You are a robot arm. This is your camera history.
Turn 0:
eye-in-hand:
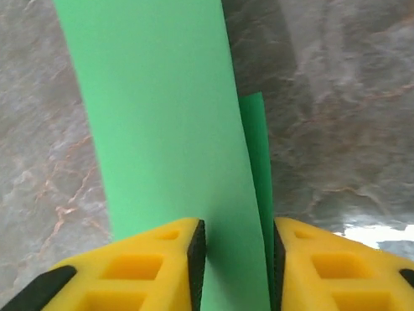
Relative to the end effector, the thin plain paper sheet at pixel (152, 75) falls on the left.
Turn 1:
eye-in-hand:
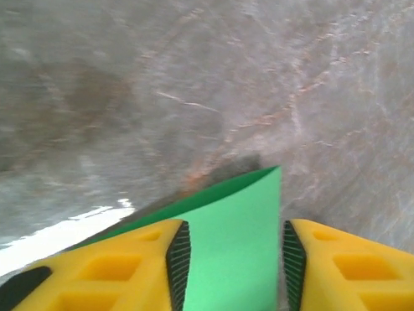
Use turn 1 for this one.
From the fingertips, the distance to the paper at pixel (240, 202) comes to 5.9 cm.
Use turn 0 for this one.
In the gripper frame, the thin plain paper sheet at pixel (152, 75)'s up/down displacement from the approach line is 2.9 cm up.
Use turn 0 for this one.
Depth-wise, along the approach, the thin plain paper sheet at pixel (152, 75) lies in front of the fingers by 5.0 cm.
